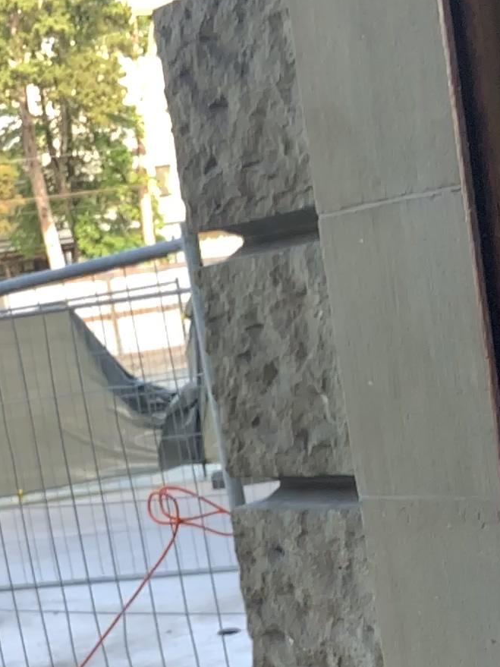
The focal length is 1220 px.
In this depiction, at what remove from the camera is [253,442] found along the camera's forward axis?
97.1 inches

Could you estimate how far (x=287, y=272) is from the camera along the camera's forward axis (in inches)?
93.8

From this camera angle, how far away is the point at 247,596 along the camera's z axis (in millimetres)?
2526

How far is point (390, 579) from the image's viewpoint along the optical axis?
2236 millimetres

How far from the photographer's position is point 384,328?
215 cm

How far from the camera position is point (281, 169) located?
2347 millimetres

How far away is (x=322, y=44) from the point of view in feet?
7.17

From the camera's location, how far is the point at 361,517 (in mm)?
2288

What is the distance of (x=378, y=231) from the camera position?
2134 mm
